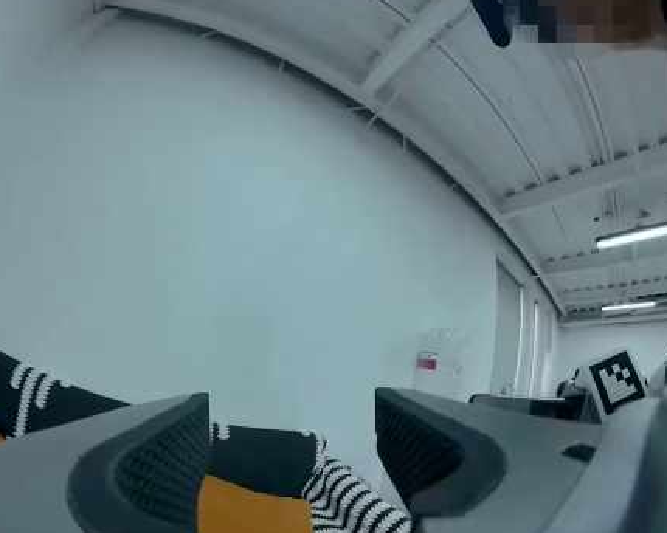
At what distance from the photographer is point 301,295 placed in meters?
1.05

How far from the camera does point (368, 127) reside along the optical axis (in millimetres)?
1586

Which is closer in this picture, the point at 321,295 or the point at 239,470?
the point at 239,470

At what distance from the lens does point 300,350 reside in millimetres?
988

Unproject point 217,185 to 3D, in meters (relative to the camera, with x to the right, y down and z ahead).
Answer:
(-0.505, -0.371, 0.935)

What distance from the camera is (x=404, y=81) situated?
1.36m

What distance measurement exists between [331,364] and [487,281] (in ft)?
6.01

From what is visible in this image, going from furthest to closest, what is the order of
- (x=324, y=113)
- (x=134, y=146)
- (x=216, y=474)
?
(x=324, y=113), (x=134, y=146), (x=216, y=474)

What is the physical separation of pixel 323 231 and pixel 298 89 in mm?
1012

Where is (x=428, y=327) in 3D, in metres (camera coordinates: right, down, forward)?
(0.633, 0.396, 1.478)

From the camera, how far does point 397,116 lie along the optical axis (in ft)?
4.85

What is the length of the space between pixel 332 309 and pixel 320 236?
14.49 inches

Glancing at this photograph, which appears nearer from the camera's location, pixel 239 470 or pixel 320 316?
pixel 239 470

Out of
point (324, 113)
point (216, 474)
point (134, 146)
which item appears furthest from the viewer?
point (324, 113)

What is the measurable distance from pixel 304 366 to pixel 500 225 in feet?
8.02

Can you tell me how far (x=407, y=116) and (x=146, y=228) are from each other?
5.836 ft

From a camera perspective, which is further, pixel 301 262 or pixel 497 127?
pixel 497 127

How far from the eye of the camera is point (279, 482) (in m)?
0.69

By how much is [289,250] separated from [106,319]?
0.81 m

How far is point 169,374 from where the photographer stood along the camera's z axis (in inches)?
26.79

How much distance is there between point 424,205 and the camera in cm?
172.1

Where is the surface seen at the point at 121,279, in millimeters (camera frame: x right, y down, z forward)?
(-771, 41, 652)

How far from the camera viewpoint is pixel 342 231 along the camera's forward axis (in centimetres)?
124.9
